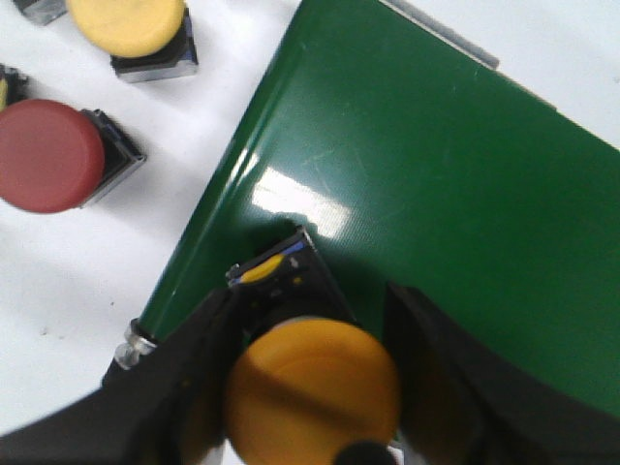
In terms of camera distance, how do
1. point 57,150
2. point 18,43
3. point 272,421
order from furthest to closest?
point 18,43 → point 57,150 → point 272,421

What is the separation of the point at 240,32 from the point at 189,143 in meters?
0.06

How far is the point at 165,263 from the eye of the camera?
0.24 m

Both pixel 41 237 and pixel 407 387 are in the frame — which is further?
pixel 41 237

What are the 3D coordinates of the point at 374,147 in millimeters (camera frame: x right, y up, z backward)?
(25, 25, -184)

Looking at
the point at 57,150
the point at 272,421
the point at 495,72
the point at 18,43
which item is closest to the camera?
the point at 272,421

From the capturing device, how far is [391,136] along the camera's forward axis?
185 millimetres

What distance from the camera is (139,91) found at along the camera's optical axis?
0.23 meters

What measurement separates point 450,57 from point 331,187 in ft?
0.23

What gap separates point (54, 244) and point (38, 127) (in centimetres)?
9.3

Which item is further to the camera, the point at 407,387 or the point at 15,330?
the point at 15,330

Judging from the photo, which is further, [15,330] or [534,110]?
[15,330]

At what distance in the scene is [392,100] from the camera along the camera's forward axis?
18.4 centimetres

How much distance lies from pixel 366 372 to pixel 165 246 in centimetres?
16.8

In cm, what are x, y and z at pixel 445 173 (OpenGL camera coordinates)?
(5.4, 1.5, -19.0)

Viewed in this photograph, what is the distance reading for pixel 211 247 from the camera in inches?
6.96

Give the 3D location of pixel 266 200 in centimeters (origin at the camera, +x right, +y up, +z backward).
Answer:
(-1.7, 0.4, -17.9)

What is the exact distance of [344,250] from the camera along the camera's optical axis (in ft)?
0.61

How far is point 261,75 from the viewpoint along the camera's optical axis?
0.24m

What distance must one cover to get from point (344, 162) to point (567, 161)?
3.72 inches

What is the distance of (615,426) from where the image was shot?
0.207 ft

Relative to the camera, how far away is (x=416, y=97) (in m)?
0.18

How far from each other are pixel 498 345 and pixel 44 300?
0.21 metres
